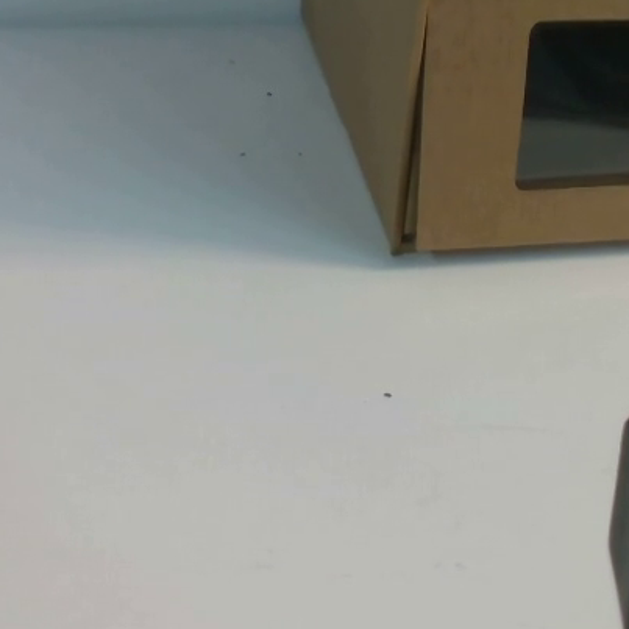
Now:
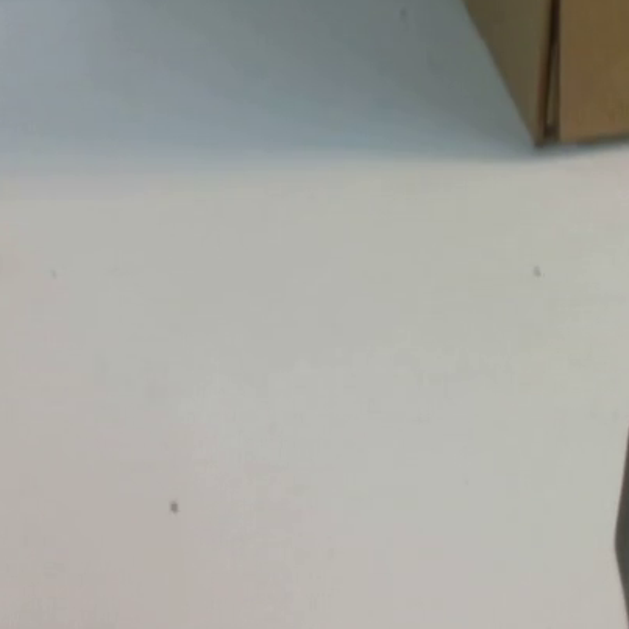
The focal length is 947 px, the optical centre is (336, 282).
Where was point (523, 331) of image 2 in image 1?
[368, 456]
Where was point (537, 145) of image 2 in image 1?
[394, 253]
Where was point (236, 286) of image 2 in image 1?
[65, 388]
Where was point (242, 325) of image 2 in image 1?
[67, 434]
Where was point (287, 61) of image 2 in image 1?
[145, 138]
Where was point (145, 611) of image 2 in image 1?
out of view
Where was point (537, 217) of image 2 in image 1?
[389, 330]
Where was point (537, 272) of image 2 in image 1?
[386, 390]
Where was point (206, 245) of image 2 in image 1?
[37, 338]
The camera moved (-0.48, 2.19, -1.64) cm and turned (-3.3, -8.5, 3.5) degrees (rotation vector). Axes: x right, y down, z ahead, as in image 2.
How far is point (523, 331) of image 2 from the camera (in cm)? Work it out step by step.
Match in image 1: (368, 456)
Lens distortion: small
Corrected for the turn = (368, 456) rotated by (3.3, 8.5, -3.5) degrees = (519, 396)
Disparity in y = 396 - 331 = 65 px
Pixels from centre = 396 - 282 = 114 px
Depth = (focal length · move down - pixels from centre · move ahead) / disparity = (947 · 2.19 - 114 · (-1.64)) / 65 = (2073.93 - (-186.96)) / 65 = 2260.89 / 65 = 34.8 cm
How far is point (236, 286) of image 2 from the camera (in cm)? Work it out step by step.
Match in image 1: (65, 388)
Lens distortion: small
Corrected for the turn = (65, 388) rotated by (3.3, 8.5, -3.5) degrees = (218, 342)
Disparity in y = 342 - 286 = 56 px
Pixels from centre = 342 - 282 = 60 px
Depth = (focal length · move down - pixels from centre · move ahead) / disparity = (947 · 2.19 - 60 · (-1.64)) / 56 = (2073.93 - (-98.4)) / 56 = 2172.33 / 56 = 38.8 cm
